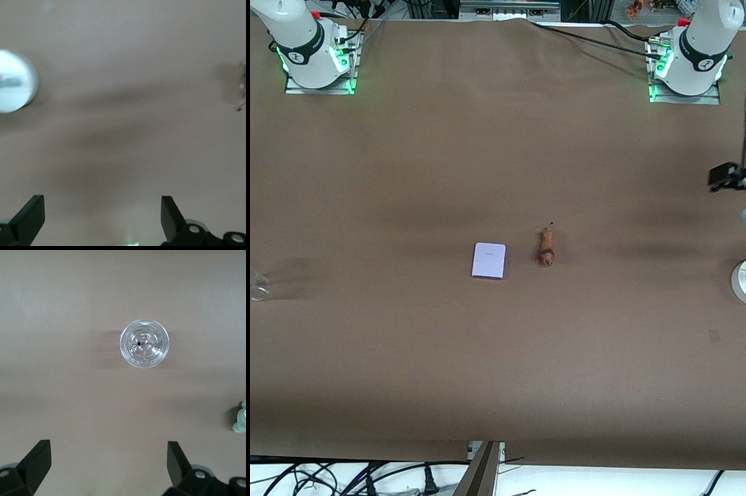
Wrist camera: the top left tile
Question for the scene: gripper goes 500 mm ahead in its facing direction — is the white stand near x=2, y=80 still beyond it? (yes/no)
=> no
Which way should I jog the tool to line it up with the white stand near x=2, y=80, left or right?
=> left
